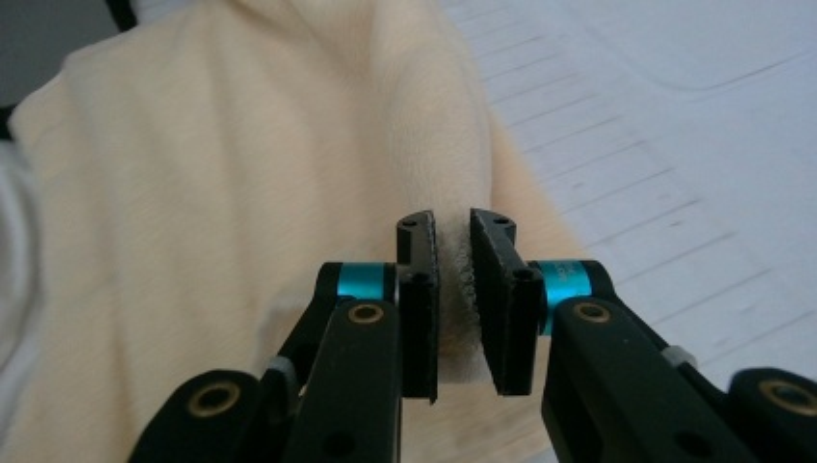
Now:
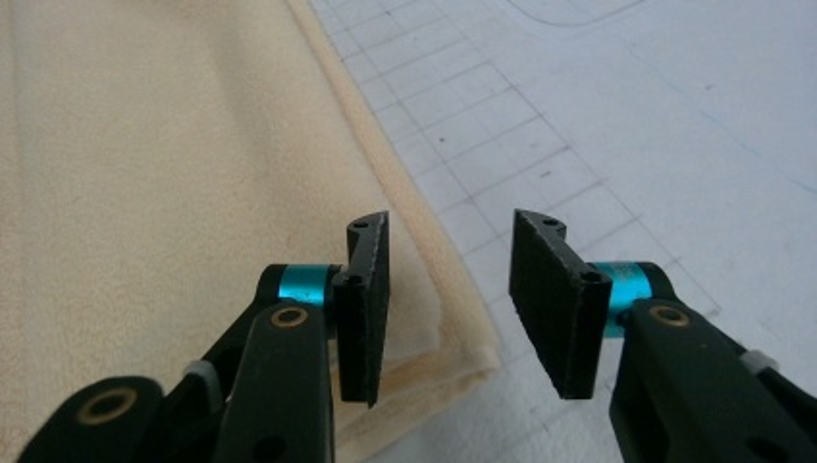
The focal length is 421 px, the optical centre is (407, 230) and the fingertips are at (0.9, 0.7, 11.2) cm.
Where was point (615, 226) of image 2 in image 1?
[746, 276]
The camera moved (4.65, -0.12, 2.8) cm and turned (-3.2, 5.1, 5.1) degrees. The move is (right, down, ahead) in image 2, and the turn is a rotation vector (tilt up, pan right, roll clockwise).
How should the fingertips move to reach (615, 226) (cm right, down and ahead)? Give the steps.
Match in image 1: (746, 276)
Lens distortion: small
Corrected for the turn = (746, 276) rotated by (3.2, -5.1, -5.1) degrees = (689, 224)
Parallax in x = 689 - 615 = 74 px
Pixels from centre = 689 - 407 = 282 px
Depth = (focal length * move right - pixels from centre * move ahead) / parallax = (421 * 4.65 - 282 * 2.8) / 74 = (1957.65 - 789.6) / 74 = 1168.05 / 74 = 15.8 cm
Right of the camera = (x - centre x) * depth / focal length = (615 - 407) * 15.8 / 421 = 7.8 cm
Down from the camera = (y - centre y) * depth / focal length = (226 - 230) * 15.8 / 421 = -0.2 cm
From the fingertips = (right, down, depth) - fingertips = (7.8, -0.2, 15.8) - (0.9, 0.7, 11.2) = (6.9, -0.9, 4.6) cm
Between the fingers? no
